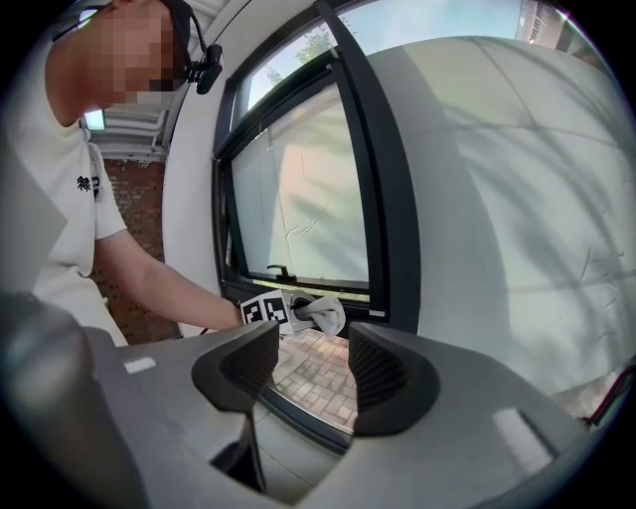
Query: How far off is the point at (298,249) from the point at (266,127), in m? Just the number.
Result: 0.575
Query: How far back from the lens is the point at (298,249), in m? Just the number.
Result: 0.587
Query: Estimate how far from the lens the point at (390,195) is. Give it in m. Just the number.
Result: 0.248
